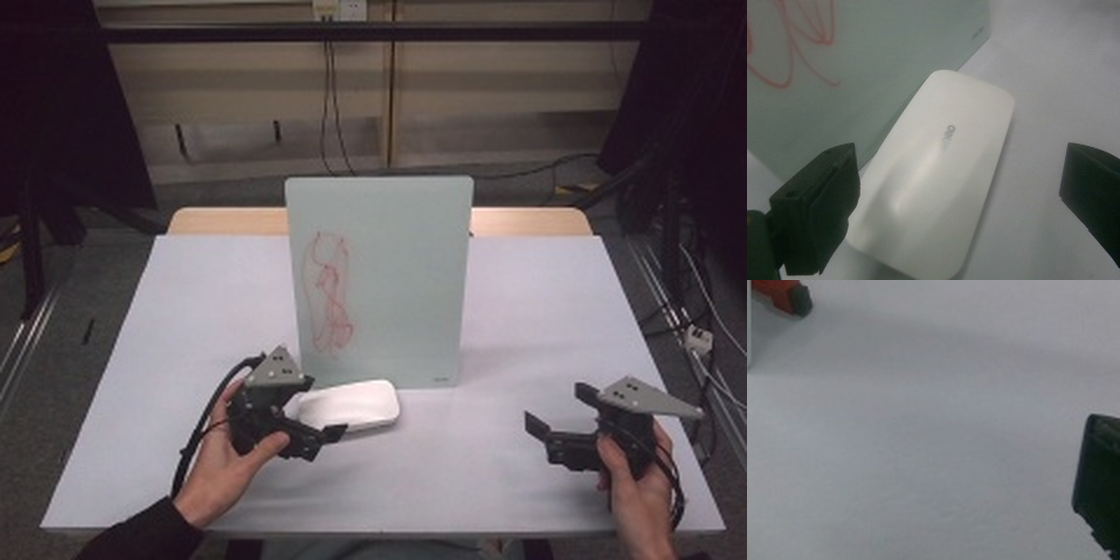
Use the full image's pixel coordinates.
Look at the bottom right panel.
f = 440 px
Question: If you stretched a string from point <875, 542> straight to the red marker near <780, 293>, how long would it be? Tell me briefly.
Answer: It's about 15.2 centimetres.

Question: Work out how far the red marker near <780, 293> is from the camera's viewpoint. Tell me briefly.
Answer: Looks like 23.0 centimetres.

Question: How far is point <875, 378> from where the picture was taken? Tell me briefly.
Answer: Approximately 20.4 centimetres.

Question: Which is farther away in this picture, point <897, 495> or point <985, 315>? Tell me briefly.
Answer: My answer is point <985, 315>.

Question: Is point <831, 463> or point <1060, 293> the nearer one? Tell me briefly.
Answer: Closer: point <831, 463>

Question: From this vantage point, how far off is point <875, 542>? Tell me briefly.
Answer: Point <875, 542> sits about 14.9 centimetres away.

